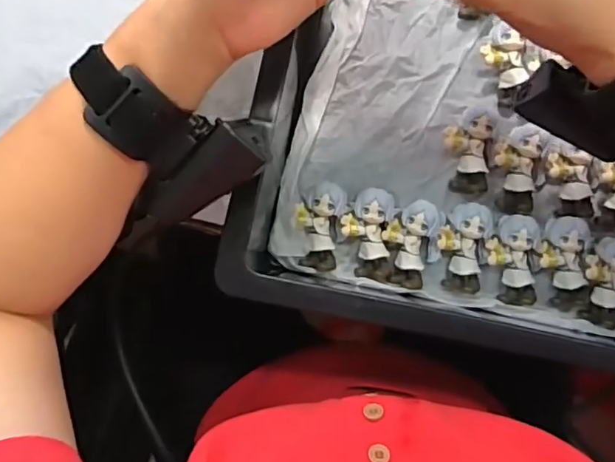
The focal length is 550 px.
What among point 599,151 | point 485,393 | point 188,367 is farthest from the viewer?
point 188,367

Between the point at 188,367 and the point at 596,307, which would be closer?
the point at 596,307

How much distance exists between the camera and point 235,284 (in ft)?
1.017

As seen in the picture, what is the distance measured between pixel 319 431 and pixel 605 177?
0.261 metres

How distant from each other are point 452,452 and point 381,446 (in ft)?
0.120

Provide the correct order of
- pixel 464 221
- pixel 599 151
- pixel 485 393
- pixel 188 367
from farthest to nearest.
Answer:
pixel 188 367 → pixel 485 393 → pixel 464 221 → pixel 599 151

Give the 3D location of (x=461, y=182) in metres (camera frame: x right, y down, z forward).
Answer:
(0.113, -0.036, 0.396)

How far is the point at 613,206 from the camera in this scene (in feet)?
1.237

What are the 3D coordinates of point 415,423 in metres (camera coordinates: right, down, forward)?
(0.059, 0.105, 0.298)

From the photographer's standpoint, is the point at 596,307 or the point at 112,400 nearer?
the point at 596,307

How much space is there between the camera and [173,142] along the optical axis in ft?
0.896

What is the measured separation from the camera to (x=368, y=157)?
39.9 cm

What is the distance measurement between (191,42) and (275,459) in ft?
0.680

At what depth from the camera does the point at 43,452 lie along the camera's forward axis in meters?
0.237

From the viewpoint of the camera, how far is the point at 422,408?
30.7cm

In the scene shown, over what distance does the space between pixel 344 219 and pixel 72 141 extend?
188 mm

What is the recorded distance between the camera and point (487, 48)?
0.386 meters

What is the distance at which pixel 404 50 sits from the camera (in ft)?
1.317

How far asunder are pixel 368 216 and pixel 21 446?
0.238 m

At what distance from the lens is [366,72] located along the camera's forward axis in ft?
1.319

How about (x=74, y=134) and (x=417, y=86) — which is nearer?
(x=74, y=134)

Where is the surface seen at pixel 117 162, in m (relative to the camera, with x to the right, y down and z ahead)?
(-0.092, -0.033, 0.267)

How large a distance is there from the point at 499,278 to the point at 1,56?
0.396 m
